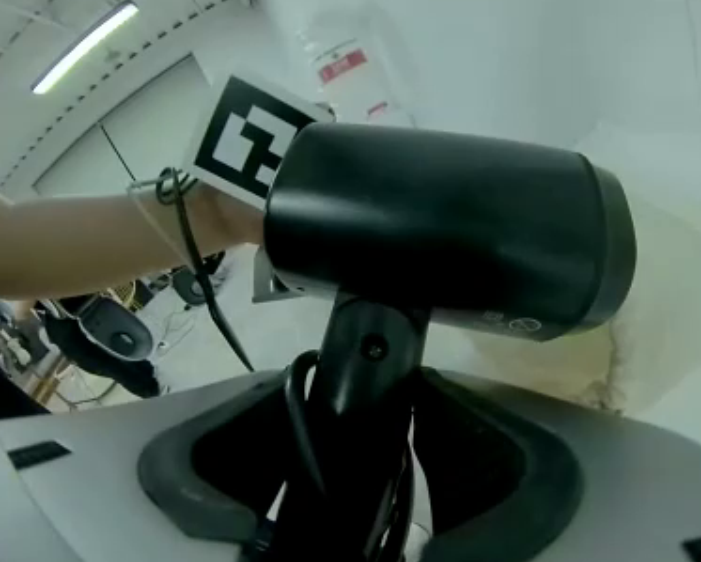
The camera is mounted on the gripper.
* **distance camera to the spot at (294,10):** 1.5 m
* **the spot at (136,72) camera distance:** 2.7 m
* **the spot at (265,57) or the black hair dryer at (448,230) nearer camera:** the black hair dryer at (448,230)
* **farther from viewpoint the spot at (136,78) vs the spot at (470,173):** the spot at (136,78)
